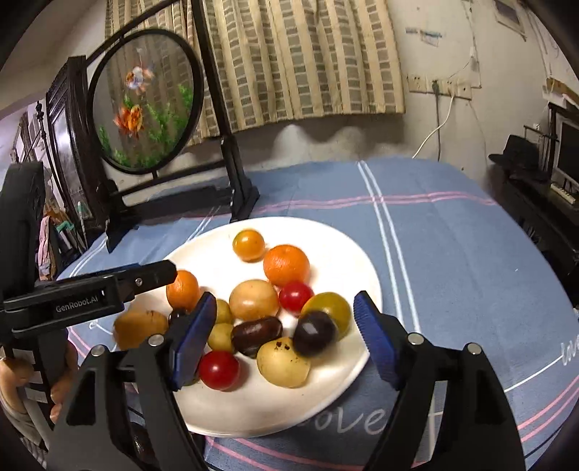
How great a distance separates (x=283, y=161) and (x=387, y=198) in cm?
75.8

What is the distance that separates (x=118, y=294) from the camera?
3.87 inches

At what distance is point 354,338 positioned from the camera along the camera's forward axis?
0.149 metres

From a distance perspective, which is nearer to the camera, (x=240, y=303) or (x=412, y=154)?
(x=240, y=303)

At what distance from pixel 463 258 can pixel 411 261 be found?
6.5 centimetres

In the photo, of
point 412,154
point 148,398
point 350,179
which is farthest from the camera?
point 412,154

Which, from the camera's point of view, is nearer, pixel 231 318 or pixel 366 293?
pixel 366 293

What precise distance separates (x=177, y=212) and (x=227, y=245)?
18.8 cm

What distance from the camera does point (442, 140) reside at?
751 millimetres

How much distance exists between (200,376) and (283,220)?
8.12 inches

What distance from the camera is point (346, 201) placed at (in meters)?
0.331

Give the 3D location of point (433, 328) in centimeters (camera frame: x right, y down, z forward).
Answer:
(12.0, 7.5, 14.2)

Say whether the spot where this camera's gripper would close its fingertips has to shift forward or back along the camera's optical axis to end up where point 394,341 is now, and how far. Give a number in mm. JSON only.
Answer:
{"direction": "back", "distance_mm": 57}

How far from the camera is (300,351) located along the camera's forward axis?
0.411ft

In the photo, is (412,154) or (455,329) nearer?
(455,329)

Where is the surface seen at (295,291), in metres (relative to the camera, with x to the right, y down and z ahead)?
(0.008, 0.046, 0.184)

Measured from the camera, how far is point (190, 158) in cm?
104.5

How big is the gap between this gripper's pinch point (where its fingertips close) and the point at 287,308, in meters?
0.059

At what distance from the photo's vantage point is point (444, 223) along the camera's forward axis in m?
0.237

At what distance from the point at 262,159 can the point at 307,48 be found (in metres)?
0.557

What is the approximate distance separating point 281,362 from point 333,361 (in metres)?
0.044

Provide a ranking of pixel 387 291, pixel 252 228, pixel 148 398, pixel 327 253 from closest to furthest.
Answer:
pixel 148 398
pixel 387 291
pixel 327 253
pixel 252 228

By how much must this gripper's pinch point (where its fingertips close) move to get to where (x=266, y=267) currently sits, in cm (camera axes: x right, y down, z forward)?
(-2.1, -0.7, 8.2)

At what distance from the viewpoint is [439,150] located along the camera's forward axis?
0.767 m

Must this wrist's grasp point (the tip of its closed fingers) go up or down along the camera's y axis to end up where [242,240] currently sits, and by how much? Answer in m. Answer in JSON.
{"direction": "up", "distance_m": 0.032}

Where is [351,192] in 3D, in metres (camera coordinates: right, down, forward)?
(0.106, -0.072, 0.348)

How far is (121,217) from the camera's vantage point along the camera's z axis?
43.4cm
